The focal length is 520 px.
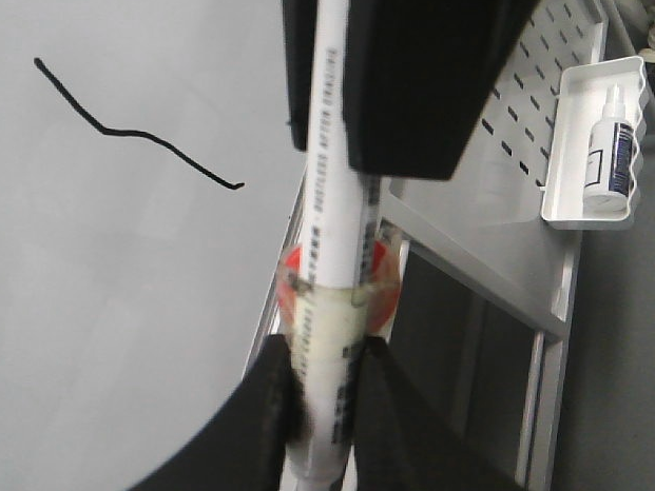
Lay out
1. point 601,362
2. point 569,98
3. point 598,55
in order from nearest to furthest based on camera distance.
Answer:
1. point 569,98
2. point 598,55
3. point 601,362

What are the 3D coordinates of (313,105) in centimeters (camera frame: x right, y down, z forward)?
(-0.2, -2.3, 8.6)

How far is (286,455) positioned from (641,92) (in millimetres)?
622

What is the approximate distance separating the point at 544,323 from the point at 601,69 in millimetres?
303

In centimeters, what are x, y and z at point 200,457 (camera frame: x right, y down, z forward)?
(-1.7, 2.8, 7.1)

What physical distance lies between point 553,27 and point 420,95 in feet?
2.07

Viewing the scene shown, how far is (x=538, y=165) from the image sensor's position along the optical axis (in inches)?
22.64

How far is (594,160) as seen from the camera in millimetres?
545

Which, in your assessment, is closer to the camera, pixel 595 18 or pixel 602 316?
pixel 595 18

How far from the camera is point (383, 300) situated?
111 mm

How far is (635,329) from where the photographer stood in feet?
3.02

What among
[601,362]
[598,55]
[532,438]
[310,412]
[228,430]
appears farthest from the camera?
[601,362]

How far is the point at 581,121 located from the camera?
592 mm

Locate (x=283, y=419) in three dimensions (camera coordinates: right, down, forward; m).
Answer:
(-0.007, 0.027, 0.081)

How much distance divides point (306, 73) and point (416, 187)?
304 millimetres

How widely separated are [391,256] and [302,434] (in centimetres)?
4.1

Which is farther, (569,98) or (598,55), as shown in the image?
(598,55)

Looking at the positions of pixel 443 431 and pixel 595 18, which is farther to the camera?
pixel 595 18

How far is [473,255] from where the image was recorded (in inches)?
17.38

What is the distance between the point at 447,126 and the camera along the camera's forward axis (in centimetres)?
8.8

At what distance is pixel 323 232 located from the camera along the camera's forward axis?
91 mm

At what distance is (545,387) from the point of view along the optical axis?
571 millimetres

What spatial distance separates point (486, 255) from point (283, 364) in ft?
1.33
